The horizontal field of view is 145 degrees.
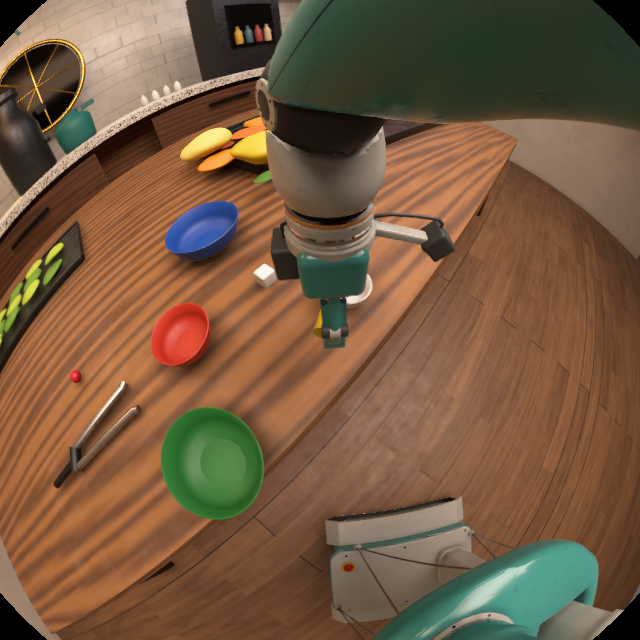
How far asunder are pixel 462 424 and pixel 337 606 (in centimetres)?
94.3

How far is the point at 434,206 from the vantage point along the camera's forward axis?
0.58 metres

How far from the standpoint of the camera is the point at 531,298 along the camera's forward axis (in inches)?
51.66

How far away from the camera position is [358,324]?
0.41 metres

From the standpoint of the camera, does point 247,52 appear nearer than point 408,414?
No

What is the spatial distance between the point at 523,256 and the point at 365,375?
1636 millimetres

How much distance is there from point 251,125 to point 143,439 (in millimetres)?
1244

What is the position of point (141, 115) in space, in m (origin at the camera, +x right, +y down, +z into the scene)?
(-1.081, -1.239, 0.898)

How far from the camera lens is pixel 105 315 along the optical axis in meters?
0.46

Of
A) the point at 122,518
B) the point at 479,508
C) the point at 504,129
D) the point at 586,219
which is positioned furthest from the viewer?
the point at 504,129

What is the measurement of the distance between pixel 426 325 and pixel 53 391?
1.53 meters

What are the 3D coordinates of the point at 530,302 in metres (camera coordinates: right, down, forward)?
(1.423, -0.118, 1.297)

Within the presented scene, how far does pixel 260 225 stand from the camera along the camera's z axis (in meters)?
0.56

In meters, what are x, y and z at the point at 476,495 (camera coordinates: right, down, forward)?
(0.712, 0.798, 0.801)

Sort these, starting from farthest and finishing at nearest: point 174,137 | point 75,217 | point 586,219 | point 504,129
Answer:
1. point 504,129
2. point 586,219
3. point 174,137
4. point 75,217

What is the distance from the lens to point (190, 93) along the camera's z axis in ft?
3.35

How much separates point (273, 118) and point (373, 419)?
112.0 cm

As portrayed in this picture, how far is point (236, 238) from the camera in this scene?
1.775ft

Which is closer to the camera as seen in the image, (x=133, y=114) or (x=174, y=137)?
(x=133, y=114)

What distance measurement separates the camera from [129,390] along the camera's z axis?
0.36m

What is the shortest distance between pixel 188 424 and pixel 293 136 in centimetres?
35.4

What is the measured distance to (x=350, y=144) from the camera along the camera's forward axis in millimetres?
106

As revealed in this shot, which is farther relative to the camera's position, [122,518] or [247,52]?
[247,52]
